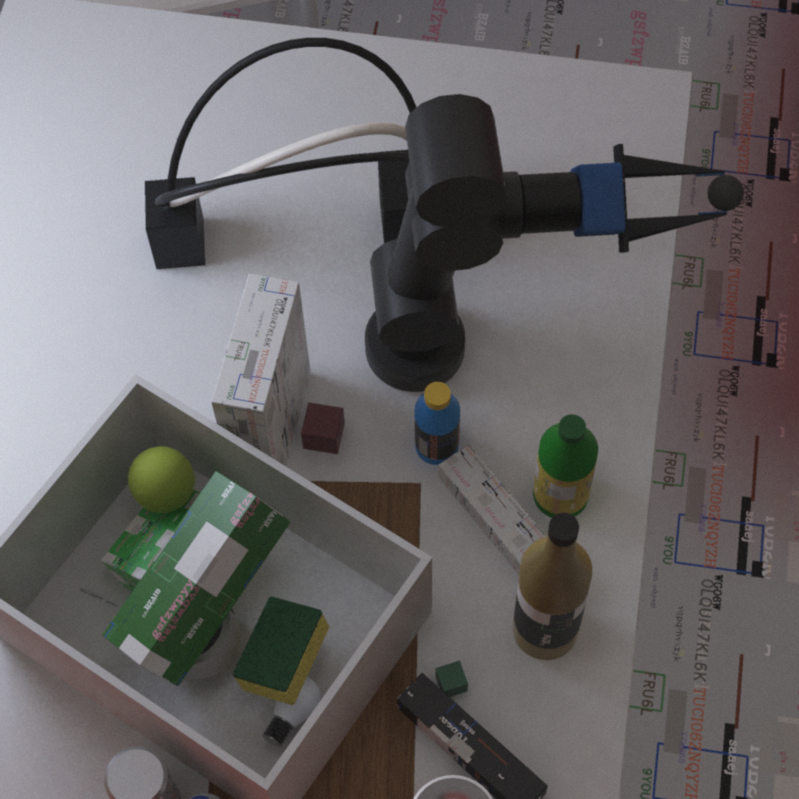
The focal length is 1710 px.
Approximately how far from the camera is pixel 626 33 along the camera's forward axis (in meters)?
3.279

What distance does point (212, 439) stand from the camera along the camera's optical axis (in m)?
1.924

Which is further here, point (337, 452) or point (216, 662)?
point (337, 452)

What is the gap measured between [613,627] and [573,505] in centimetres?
14.7

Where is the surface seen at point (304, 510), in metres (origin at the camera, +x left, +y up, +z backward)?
(0.106, -0.124, -1.928)

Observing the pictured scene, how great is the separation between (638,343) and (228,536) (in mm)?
620

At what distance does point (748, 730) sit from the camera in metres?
2.659

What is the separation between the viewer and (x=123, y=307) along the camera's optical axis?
2.167 m

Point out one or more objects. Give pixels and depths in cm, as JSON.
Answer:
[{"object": "cube", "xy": [451, 678], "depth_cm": 191.0}]

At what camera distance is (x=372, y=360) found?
209.1 centimetres

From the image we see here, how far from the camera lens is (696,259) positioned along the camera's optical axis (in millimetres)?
3048

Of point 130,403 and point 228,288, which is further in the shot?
point 228,288

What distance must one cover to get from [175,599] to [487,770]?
0.387 metres

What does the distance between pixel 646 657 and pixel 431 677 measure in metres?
0.858

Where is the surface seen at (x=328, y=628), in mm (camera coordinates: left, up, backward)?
(79, -256, -1914)

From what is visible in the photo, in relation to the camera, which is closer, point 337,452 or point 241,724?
point 241,724

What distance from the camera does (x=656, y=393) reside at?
210.0 centimetres

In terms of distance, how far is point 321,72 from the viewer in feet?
7.644
